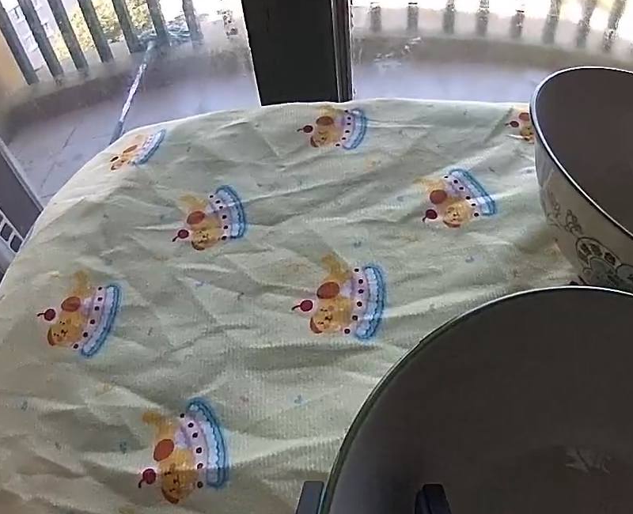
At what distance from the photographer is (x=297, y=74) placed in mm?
412

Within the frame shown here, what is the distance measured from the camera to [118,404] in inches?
6.92

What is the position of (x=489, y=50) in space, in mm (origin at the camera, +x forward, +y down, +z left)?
(447, -221, -166)

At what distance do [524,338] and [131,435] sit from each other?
0.469ft

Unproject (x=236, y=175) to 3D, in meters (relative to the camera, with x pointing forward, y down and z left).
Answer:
(0.253, -0.044, 0.042)

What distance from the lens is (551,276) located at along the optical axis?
19.6 cm

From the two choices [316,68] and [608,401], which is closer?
[608,401]

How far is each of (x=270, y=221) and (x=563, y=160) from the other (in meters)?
0.133

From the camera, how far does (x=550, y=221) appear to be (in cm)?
16.3

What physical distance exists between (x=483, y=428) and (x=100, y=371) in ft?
0.500

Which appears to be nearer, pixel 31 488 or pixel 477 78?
pixel 31 488

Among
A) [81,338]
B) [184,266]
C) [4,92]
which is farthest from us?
[4,92]

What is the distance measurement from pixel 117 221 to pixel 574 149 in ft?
0.697

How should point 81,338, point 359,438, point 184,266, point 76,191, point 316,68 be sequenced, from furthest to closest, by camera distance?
point 316,68 > point 76,191 > point 184,266 > point 81,338 > point 359,438

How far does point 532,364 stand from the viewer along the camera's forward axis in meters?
0.109

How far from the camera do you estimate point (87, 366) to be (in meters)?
0.186

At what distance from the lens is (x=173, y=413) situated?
172 mm

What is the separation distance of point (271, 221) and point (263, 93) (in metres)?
0.241

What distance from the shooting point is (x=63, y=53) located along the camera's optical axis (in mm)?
1844

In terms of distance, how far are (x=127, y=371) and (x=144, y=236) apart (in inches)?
2.85

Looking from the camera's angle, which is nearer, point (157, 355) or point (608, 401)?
point (608, 401)

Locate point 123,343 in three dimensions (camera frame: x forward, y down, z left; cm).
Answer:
(19.4, 3.3, 8.3)

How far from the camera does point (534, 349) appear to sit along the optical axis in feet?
0.358
